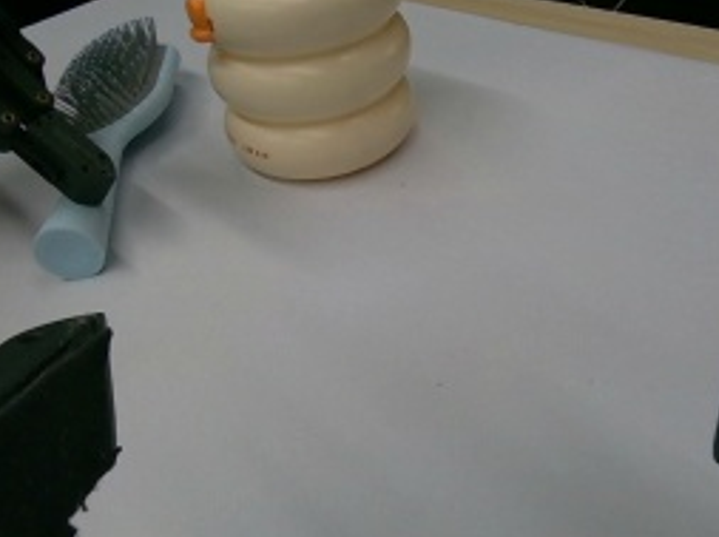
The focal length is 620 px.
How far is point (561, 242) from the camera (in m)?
0.261
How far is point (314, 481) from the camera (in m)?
0.196
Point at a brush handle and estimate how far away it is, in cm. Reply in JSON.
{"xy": [75, 234], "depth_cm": 27.4}
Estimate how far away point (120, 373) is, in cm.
24.1
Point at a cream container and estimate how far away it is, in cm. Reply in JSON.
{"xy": [291, 7], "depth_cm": 25.5}
